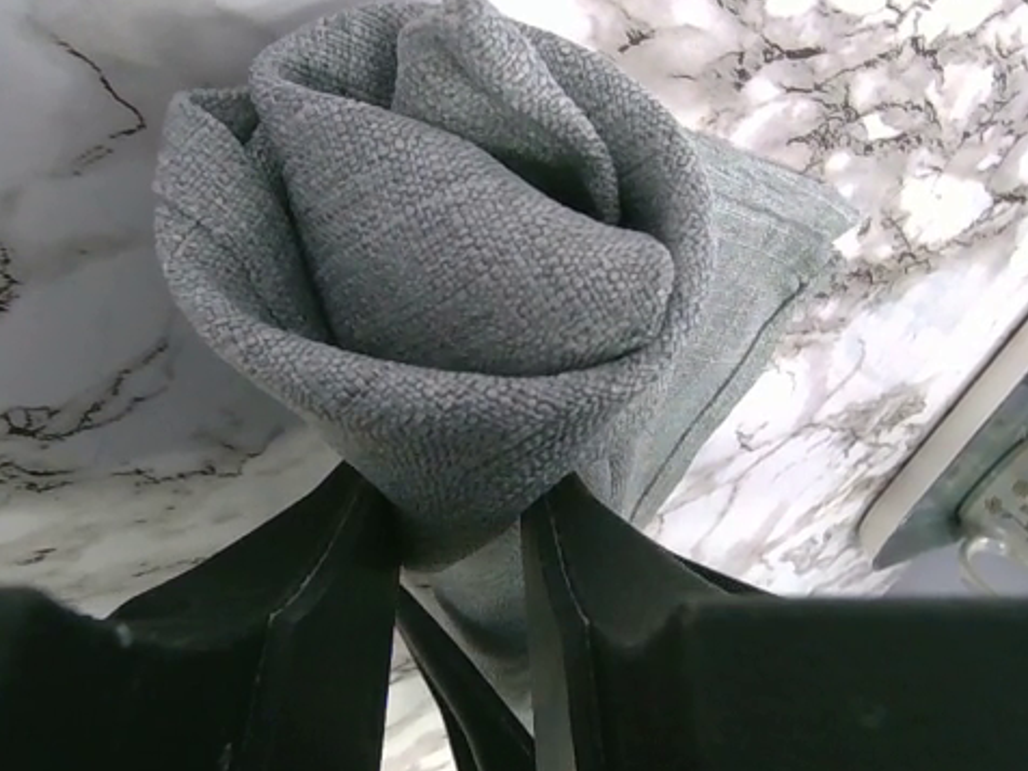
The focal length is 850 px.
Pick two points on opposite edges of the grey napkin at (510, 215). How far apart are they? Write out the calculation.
Physical size ≈ 6.0 cm
Endpoints: (298, 411), (645, 92)
Apparent size = √((645 - 298)² + (411 - 92)²) = 471 px
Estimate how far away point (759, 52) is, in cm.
16.8
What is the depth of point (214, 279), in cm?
9.8
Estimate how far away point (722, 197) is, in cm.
18.6
